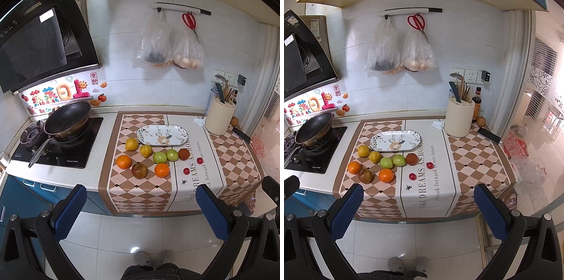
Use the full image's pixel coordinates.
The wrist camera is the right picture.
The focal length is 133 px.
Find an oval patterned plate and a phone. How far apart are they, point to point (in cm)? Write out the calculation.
Oval patterned plate: at (395, 140), depth ~ 73.4 cm
Phone: at (488, 135), depth ~ 75.6 cm
Offset in the image plane ~ 56.9 cm
Depth offset = 75.6 - 73.4 = 2.2 cm
Straight-line distance = sqrt(offset in the image plane**2 + depth offset**2) = sqrt(56.9**2 + 2.2**2) = 56.9 cm
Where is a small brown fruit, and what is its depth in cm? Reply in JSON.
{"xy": [481, 121], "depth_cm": 80.5}
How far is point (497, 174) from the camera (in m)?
0.565
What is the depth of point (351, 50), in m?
0.549
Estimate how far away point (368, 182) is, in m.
0.536
